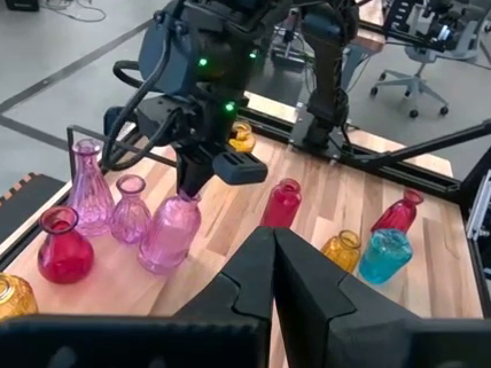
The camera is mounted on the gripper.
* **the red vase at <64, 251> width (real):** 5.9 centimeters
